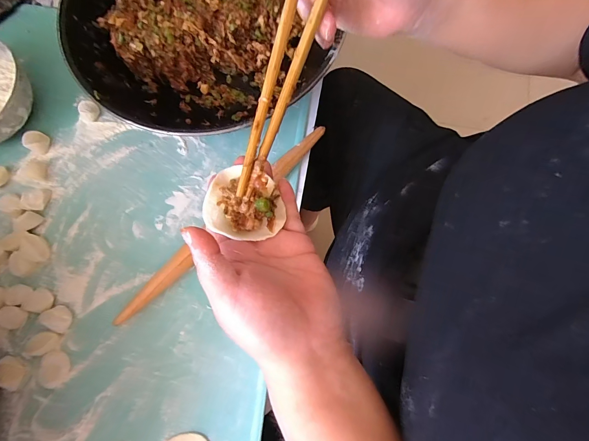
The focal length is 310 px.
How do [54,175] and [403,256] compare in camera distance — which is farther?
[54,175]

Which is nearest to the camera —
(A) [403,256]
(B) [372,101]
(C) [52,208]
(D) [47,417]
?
(A) [403,256]

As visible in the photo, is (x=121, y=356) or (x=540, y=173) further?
(x=121, y=356)

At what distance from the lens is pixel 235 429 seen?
13.04 inches

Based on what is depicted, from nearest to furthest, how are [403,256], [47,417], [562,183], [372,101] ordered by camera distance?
1. [562,183]
2. [403,256]
3. [47,417]
4. [372,101]

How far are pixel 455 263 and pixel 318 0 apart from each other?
0.587 feet

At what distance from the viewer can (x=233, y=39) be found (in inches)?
15.27

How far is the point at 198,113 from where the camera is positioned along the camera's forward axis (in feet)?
1.329

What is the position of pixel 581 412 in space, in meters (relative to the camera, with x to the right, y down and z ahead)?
(0.113, 0.076, 0.124)

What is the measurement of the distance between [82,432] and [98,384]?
1.89 inches

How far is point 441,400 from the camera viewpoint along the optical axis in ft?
0.537

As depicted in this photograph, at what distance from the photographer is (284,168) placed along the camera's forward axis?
0.378 m

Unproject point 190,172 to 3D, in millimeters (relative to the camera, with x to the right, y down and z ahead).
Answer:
(-132, -60, 397)

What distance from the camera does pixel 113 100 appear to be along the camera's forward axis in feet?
1.107

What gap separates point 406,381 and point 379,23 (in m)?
0.245

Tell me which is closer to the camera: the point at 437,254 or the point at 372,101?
the point at 437,254

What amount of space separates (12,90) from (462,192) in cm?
49.4

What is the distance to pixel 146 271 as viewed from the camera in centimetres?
37.1

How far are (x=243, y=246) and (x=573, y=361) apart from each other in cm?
18.1

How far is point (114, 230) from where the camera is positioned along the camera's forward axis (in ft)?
1.251

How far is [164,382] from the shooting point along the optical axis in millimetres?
345

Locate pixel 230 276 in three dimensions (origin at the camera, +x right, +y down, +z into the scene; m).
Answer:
(-0.037, 0.032, 0.182)
